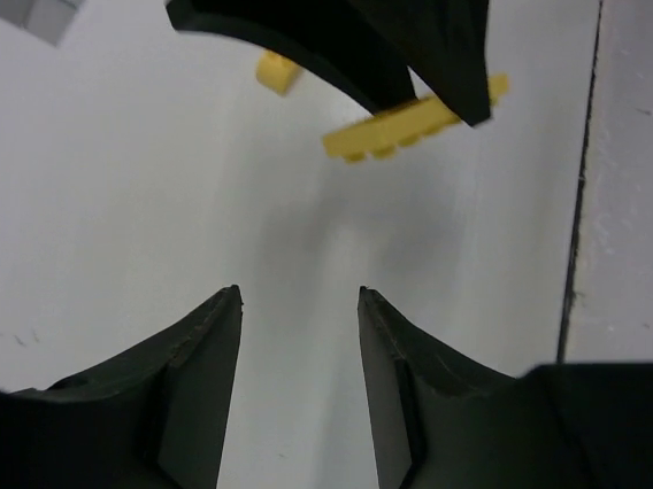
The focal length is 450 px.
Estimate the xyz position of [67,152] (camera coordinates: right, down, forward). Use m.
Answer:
(-0.259, -0.093, 0.442)

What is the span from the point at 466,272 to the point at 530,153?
118 mm

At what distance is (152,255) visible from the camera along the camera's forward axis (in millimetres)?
419

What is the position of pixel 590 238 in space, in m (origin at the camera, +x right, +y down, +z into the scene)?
(0.218, -0.005, 0.373)

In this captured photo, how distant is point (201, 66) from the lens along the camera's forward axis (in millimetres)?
437

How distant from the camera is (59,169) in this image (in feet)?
1.45

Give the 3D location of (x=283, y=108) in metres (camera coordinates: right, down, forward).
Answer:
(-0.041, -0.128, 0.422)

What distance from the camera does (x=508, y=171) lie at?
0.39m

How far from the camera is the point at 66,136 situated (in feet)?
1.46

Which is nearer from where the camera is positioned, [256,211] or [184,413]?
[184,413]

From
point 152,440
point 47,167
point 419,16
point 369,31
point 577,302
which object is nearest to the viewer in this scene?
point 152,440

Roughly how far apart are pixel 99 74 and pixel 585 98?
0.46 meters

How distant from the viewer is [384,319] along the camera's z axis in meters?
0.11

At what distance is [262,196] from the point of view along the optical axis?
414mm

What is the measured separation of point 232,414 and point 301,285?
129 millimetres

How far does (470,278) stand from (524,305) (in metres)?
0.05

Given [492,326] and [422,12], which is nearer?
[422,12]

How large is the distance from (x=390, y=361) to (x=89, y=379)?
0.05 metres

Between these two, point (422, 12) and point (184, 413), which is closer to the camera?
point (184, 413)

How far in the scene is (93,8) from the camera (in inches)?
18.05

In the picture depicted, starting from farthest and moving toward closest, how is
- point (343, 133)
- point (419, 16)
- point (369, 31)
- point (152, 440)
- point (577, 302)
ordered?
point (577, 302) > point (369, 31) > point (343, 133) > point (419, 16) > point (152, 440)

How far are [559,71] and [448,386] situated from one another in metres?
0.41

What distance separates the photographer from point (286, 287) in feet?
1.32
